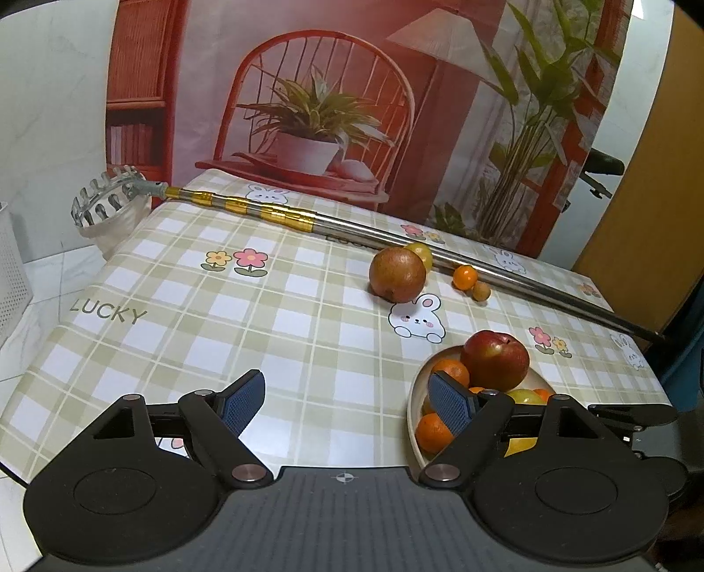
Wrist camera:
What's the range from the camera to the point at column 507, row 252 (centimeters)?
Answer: 61.8 cm.
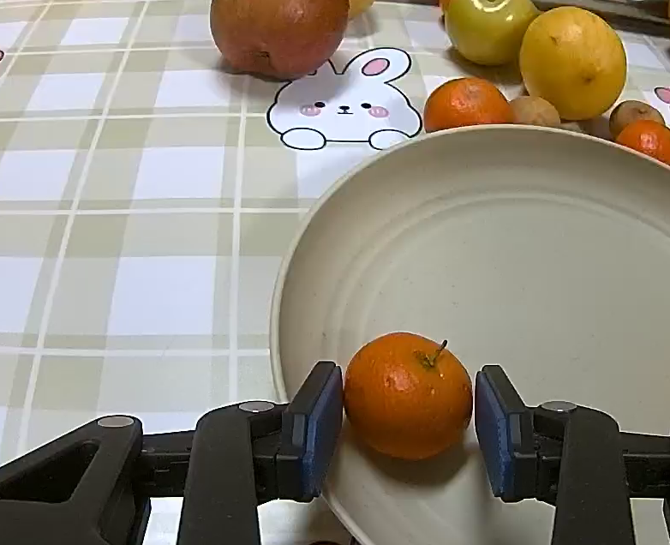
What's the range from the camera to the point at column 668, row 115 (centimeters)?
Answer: 31.6 cm.
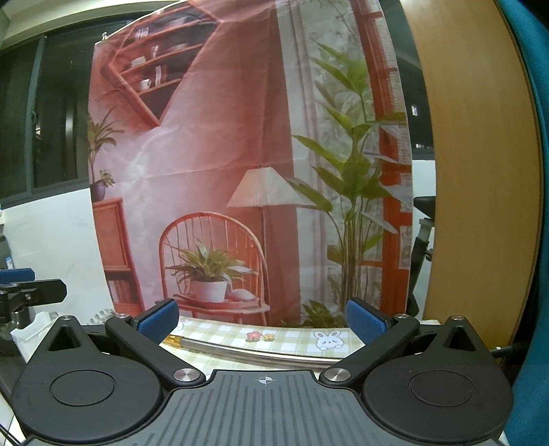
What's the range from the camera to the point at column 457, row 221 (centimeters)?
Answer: 49.9 cm.
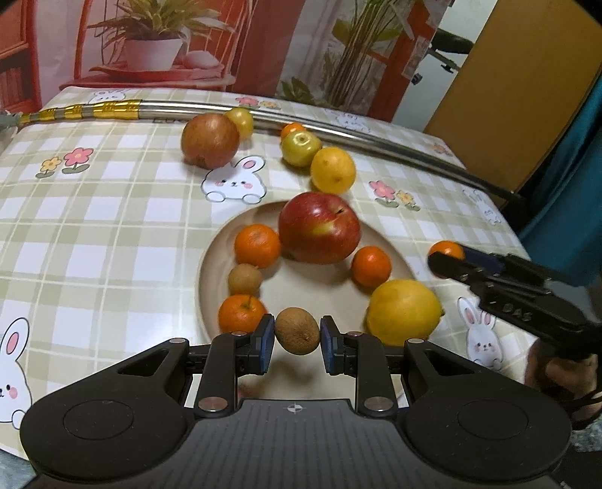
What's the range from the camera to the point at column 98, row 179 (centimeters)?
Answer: 24.4 cm.
